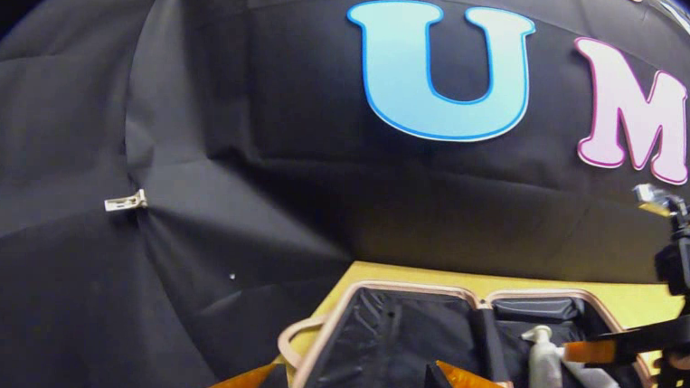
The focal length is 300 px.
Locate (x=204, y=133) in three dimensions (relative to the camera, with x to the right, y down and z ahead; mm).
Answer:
(-295, -154, 561)

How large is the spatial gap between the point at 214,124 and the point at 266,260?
36.8 cm

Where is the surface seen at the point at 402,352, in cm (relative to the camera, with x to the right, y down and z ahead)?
(7.8, 24.6, 34.4)

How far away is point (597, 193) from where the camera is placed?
41.8 centimetres

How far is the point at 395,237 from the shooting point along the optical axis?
2.040ft

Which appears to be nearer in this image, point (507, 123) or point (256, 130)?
point (507, 123)

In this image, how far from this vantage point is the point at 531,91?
403 mm

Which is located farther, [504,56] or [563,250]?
[563,250]

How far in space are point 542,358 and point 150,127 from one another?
80.6 centimetres

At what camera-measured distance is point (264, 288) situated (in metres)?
0.663

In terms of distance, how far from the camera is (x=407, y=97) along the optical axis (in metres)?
0.456

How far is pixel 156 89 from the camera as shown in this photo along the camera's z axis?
0.461m

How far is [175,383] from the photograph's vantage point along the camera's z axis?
0.397 m

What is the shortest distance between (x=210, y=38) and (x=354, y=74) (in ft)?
1.068

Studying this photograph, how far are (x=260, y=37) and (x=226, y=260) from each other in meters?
0.543

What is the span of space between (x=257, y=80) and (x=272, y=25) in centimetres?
13.3

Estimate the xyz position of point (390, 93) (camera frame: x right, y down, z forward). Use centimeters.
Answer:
(7.1, -19.3, 46.1)

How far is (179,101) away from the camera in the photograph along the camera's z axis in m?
0.504

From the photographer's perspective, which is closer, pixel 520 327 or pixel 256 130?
pixel 520 327

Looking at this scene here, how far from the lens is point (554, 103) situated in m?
0.396

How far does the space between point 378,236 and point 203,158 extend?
1.403 ft
